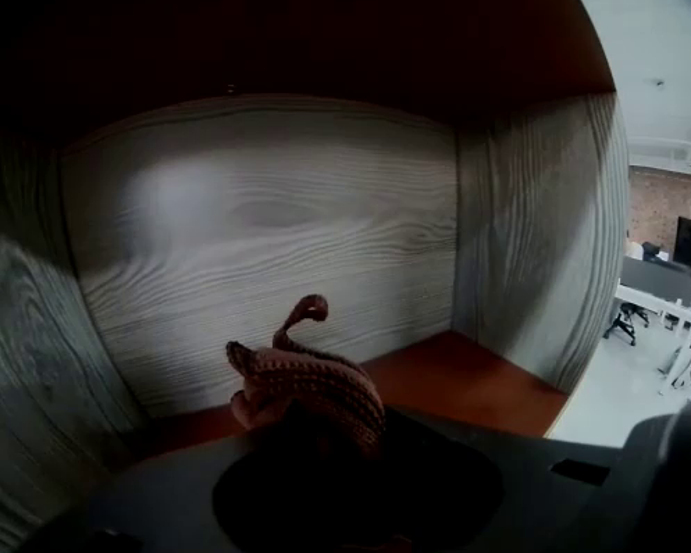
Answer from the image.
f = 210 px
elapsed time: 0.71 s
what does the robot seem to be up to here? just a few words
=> handling a knitted item in a cubby
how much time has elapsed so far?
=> 0.71 s have elapsed so far.
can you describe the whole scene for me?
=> the camera is looking into a wooden compartment with grey wood-grain walls and a reddish-brown top and bottom. a dark gripper at the bottom of the view has a brownish-red knitted or woven item with a curled strap at it. off to the right there's a bright room with a desk, an office chair and a pale floor.
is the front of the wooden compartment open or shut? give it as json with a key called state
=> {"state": "open"}
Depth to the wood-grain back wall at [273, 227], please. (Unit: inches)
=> 5.1
